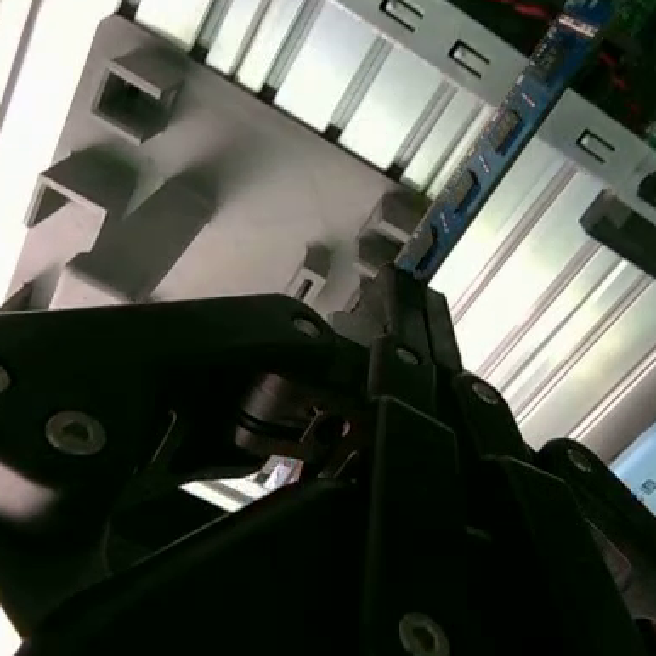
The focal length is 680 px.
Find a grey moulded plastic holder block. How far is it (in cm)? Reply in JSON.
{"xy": [141, 80], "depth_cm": 30.9}
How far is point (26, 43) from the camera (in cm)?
34.6
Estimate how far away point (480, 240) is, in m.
0.39
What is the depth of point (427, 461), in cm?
9.3
